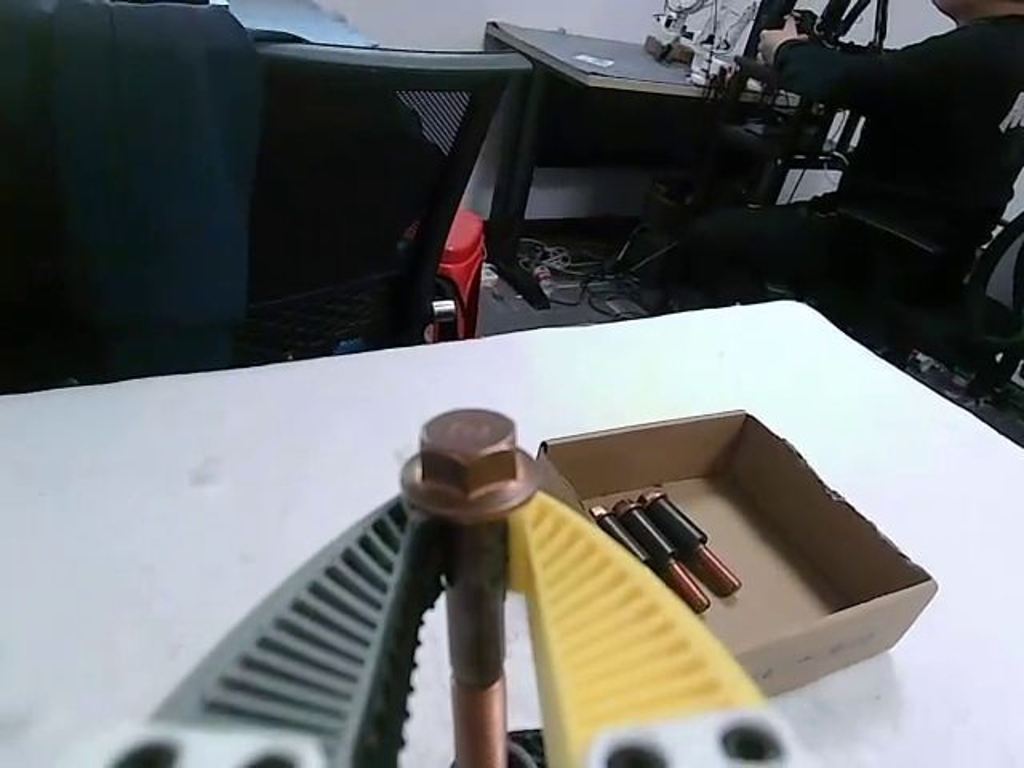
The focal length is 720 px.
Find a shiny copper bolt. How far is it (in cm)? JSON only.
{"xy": [666, 516], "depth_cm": 38.0}
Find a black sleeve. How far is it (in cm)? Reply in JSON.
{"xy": [866, 84], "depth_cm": 114.3}
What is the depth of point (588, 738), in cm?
7.8
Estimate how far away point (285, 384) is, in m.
0.432
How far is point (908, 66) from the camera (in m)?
1.116
